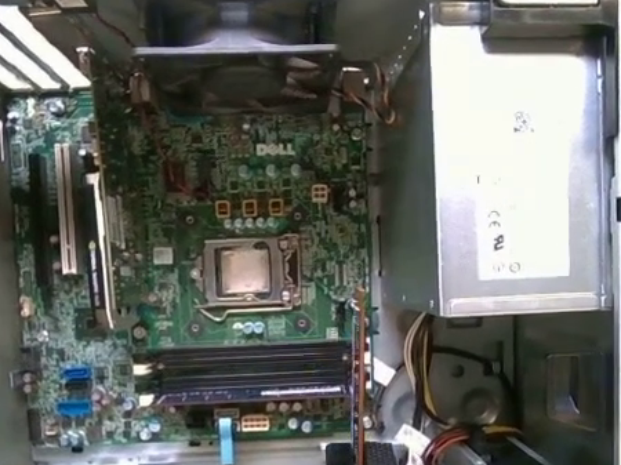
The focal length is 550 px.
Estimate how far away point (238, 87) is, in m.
0.284
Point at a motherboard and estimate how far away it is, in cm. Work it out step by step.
Location: (193, 250)
Opposite edges: (18, 266), (368, 256)
Size in the image = sqrt((368 - 18)^2 + (266 - 256)^2) = 350 px
Actual size ≈ 24.4 cm
Distance = focal length * actual size / size in the image = 550 * 24.4 / 350 = 38.3 cm
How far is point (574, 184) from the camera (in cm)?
24.7
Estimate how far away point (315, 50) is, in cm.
23.7
